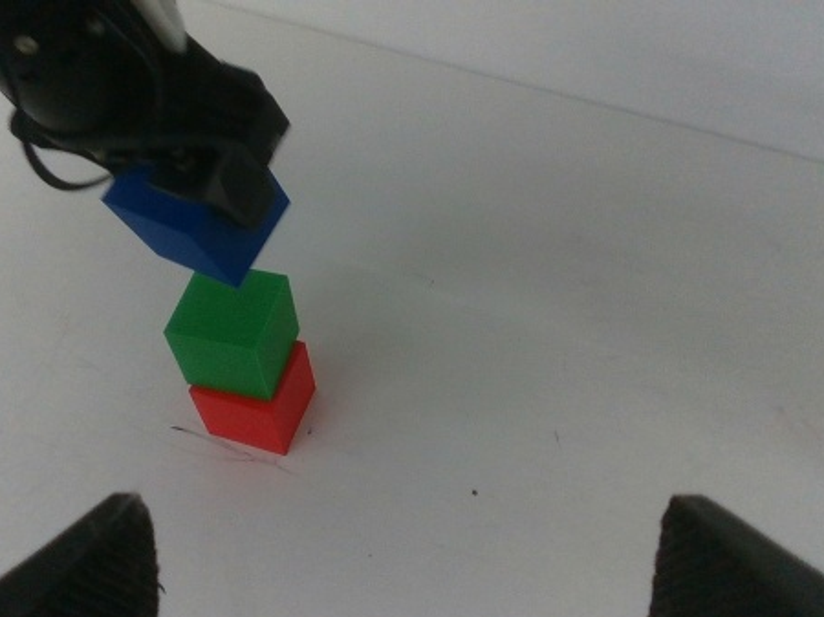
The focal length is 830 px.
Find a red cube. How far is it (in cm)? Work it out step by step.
Position in the image: (255, 422)
Edges: (209, 433), (313, 387)
Span in the image = √((313 - 209)² + (433 - 387)²) = 114 px
Physical span ≈ 6.6 cm
Distance = focal length · physical span / span in the image = 830 · 6.6 / 114 = 48.1 cm
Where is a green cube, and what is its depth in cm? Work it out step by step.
Position in the image: (229, 332)
Edges: (173, 316), (293, 342)
Span in the image = √((293 - 173)² + (342 - 316)²) = 123 px
Physical span ≈ 6.6 cm
Distance = focal length · physical span / span in the image = 830 · 6.6 / 123 = 44.5 cm
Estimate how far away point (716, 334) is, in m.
0.51
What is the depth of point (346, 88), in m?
0.68
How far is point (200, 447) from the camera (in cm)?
48.8
